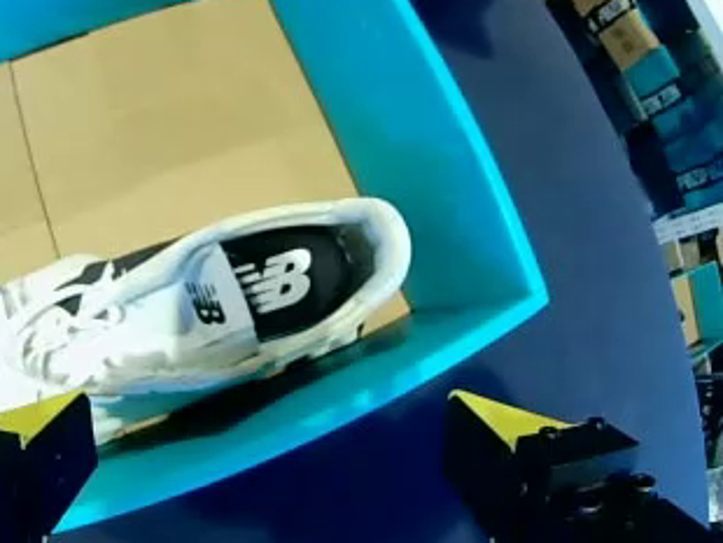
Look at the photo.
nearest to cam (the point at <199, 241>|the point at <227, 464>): The point at <227, 464>.
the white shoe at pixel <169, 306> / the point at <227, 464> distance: 0.079 meters.
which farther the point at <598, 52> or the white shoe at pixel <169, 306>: The point at <598, 52>.
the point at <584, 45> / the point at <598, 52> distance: 0.047 meters.
